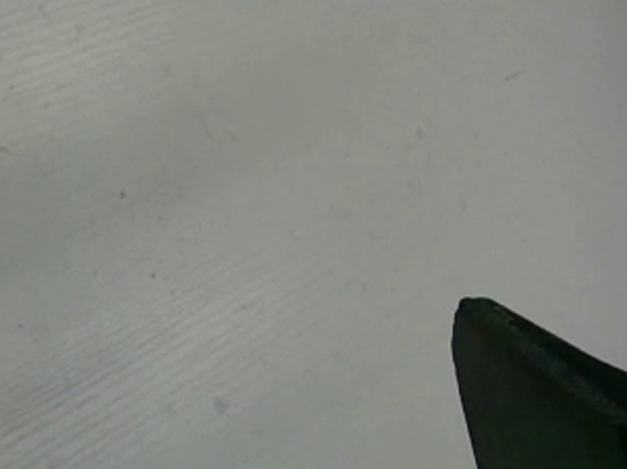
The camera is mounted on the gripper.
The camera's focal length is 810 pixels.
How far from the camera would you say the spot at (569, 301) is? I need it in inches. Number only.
16.0
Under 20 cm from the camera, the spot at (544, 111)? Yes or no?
No
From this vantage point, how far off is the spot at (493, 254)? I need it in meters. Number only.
0.379
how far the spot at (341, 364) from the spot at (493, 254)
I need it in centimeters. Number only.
9.5
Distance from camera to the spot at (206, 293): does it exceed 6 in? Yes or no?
Yes
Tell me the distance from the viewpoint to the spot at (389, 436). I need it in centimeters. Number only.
34.7
